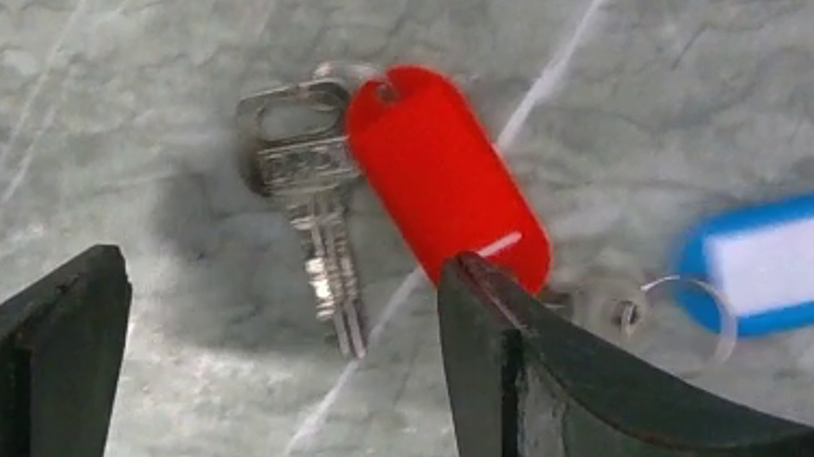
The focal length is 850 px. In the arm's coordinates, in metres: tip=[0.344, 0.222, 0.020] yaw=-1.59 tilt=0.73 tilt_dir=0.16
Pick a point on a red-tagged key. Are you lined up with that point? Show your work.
Red-tagged key: at (436, 170)
Spot straight below the gripper: (307, 242)
Error right in the picture ~ 0.024 m
Error up in the picture ~ 0.015 m
Picture right, in the arm's axes = (cos(yaw), sin(yaw)) = (cos(-1.59), sin(-1.59)) = (-0.019, -1.000)
Picture up, in the arm's axes = (-sin(yaw), cos(yaw)) = (1.000, -0.019)
Move = error right * picture right + error up * picture up = 0.024 * (-0.019, -1.000) + 0.015 * (1.000, -0.019) = (0.015, -0.024) m
New position = tip + move = (0.344, 0.222) + (0.015, -0.024) = (0.359, 0.198) m
Distance to move = sqrt(0.015**2 + (-0.024)**2) = 0.028 m
Lined up (within 0.02 m)? 0.028 >= 0.02, so no
